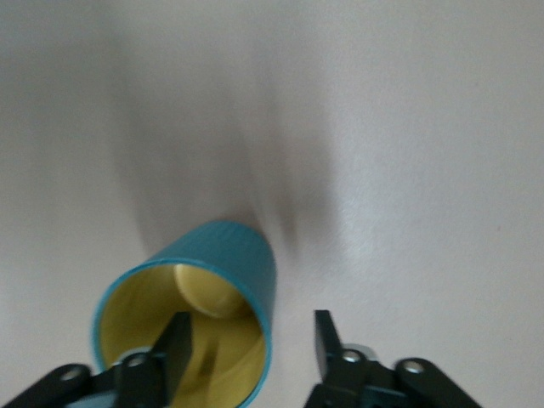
the cup at (229,254) L/R of the fingertips ... Left.
Hand cam up/down from the tool axis for the cup at (229,254) ... Up.
